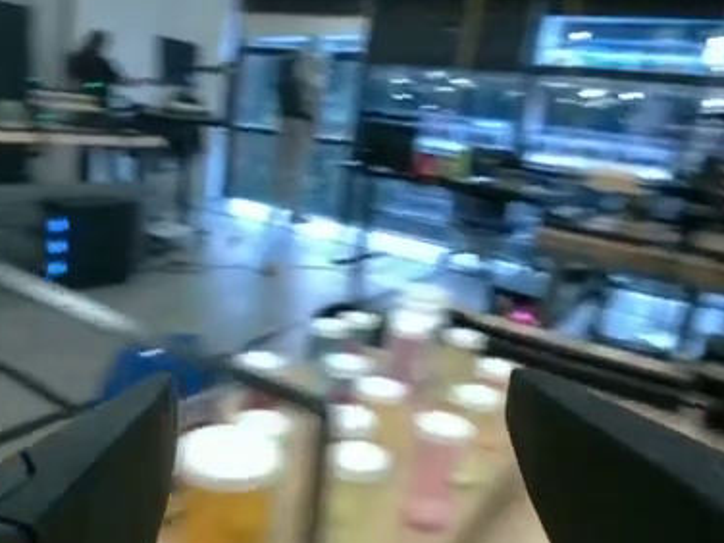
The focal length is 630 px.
I'm trying to figure out if the surface at (476, 158) or the surface at (155, 517) is closer to the camera. Which?

surface at (155, 517)

What's farther from the viewpoint: the orange bottle @ (224, 513) or the surface at (368, 443)?

surface at (368, 443)

At what distance from the camera does the surface at (203, 89) appear? Measure in metres.

4.82

distance from camera to the surface at (586, 91)? Measure in metres.

4.28

how far apart the surface at (436, 70) and the orange bottle @ (224, 513)
Measure in metres.

4.62

Distance, the surface at (586, 91) to the surface at (476, 158)? Measure in metres.

0.80

Estimate the camera's range to the surface at (436, 70). Measure in metres.

4.58

How far is the surface at (287, 8) from me, looking through this camera? Measure in metres.

4.87

